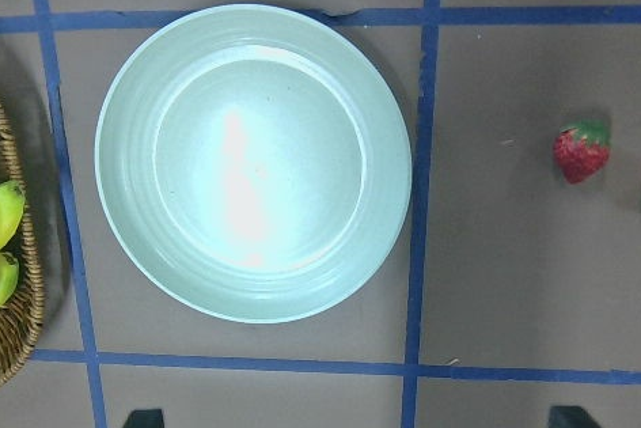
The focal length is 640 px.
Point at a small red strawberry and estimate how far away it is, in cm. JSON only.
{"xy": [580, 151], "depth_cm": 36.6}
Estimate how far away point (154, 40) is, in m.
0.369
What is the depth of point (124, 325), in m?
0.466
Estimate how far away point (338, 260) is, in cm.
41.6
